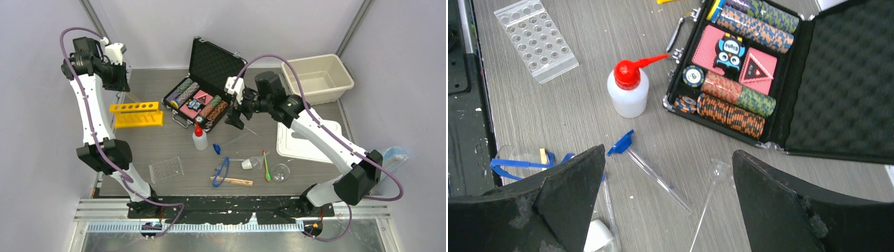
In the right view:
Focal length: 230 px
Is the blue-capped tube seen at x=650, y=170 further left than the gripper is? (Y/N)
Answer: Y
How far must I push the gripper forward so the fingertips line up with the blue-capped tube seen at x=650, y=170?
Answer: approx. 4.4in
